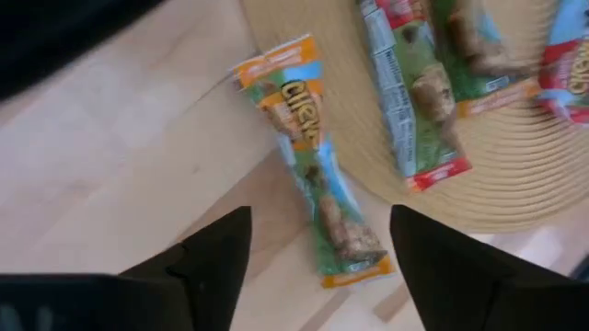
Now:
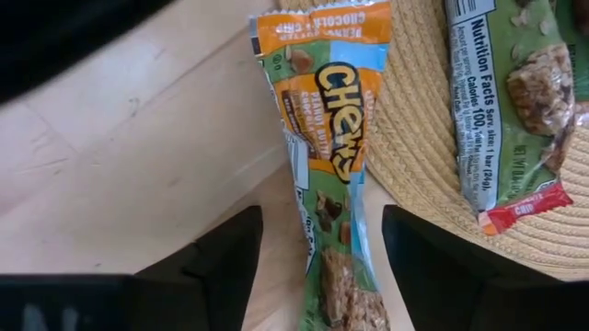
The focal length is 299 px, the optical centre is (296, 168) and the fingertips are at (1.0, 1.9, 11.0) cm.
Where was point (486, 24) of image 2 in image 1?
[393, 53]
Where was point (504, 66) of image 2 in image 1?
[408, 79]
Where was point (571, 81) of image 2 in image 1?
[449, 86]
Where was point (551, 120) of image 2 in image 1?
[440, 111]
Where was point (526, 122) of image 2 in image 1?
[427, 114]
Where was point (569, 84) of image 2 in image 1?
[448, 87]
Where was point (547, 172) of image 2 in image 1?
[446, 146]
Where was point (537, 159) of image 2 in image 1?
[437, 137]
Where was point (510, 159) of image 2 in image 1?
[421, 139]
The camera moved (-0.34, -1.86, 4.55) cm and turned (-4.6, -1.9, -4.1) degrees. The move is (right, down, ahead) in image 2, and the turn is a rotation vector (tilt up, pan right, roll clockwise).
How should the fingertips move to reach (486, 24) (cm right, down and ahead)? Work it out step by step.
Same point in image 1: (393, 53)
Lens distortion: small
Corrected for the turn = (393, 53) rotated by (4.6, 1.9, 4.1) degrees = (417, 31)
Shift in x = 417 - 486 = -69 px
Pixels from centre = 417 - 296 = 121 px
Depth = (focal length * move right - pixels from centre * move ahead) / shift = (299 * (-0.34) - 121 * 4.55) / (-69) = (-101.66 - 550.55) / (-69) = -652.21 / (-69) = 9.5 cm
Right of the camera = (x - centre x) * depth / focal length = (486 - 296) * 9.5 / 299 = 6.0 cm
Down from the camera = (y - centre y) * depth / focal length = (24 - 168) * 9.5 / 299 = -4.6 cm
Offset = (right, down, depth) - fingertips = (6.0, -4.6, 9.5) - (1.0, 1.9, 11.0) = (5.0, -6.5, -1.5) cm
Is that point where the fingertips would close? no
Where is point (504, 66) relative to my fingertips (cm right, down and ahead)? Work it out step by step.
Same point in image 1: (408, 79)
Lens distortion: small
Corrected for the turn = (408, 79) rotated by (4.6, 1.9, 4.1) degrees = (430, 60)
Shift in x = 430 - 504 = -74 px
Pixels from centre = 430 - 296 = 134 px
Depth = (focal length * move right - pixels from centre * move ahead) / shift = (299 * (-0.34) - 134 * 4.55) / (-74) = (-101.66 - 609.7) / (-74) = -711.36 / (-74) = 9.6 cm
Right of the camera = (x - centre x) * depth / focal length = (504 - 296) * 9.6 / 299 = 6.7 cm
Down from the camera = (y - centre y) * depth / focal length = (66 - 168) * 9.6 / 299 = -3.3 cm
Offset = (right, down, depth) - fingertips = (6.7, -3.3, 9.6) - (1.0, 1.9, 11.0) = (5.7, -5.2, -1.4) cm
Is that point where the fingertips would close? no
